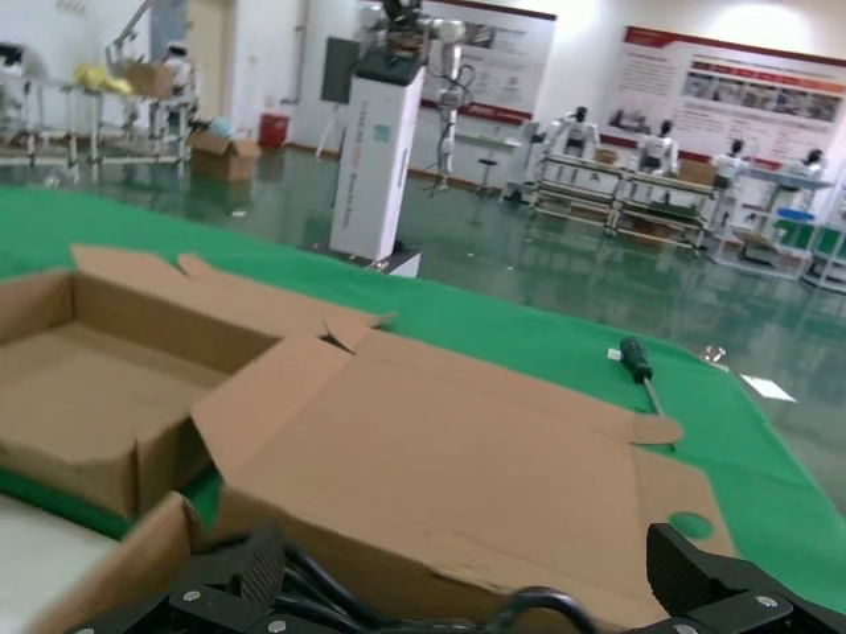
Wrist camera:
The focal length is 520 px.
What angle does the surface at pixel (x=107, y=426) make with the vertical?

around 88 degrees

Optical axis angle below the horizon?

around 22 degrees

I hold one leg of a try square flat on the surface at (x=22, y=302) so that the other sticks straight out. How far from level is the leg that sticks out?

around 5 degrees

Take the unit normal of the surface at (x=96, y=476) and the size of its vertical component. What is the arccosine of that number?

around 77 degrees

